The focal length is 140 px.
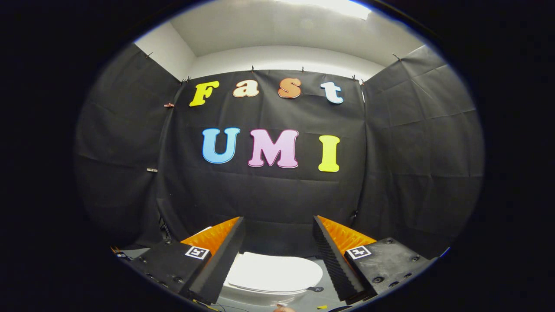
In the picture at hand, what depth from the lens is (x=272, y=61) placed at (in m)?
1.18

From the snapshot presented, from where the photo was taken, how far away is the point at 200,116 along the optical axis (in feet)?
3.54

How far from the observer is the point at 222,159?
104.6cm

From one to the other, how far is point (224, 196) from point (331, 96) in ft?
4.48

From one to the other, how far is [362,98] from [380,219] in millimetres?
1266

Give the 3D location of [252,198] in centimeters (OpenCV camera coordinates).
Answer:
(-22.4, 35.4, 102.8)

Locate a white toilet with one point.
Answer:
[243, 296]

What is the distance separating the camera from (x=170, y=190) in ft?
3.25

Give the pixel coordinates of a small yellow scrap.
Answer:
(321, 307)

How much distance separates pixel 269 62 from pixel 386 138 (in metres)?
1.44

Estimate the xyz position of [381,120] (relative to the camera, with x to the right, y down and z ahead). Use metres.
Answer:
(0.798, -0.349, 0.855)

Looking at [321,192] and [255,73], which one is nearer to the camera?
[321,192]

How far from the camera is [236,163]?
41.14 inches

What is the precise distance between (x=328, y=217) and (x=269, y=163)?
2.274 ft

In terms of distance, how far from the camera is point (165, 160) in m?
0.98

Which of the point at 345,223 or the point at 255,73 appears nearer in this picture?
the point at 345,223

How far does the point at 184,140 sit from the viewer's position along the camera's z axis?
3.475 ft

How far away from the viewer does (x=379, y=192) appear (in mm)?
835
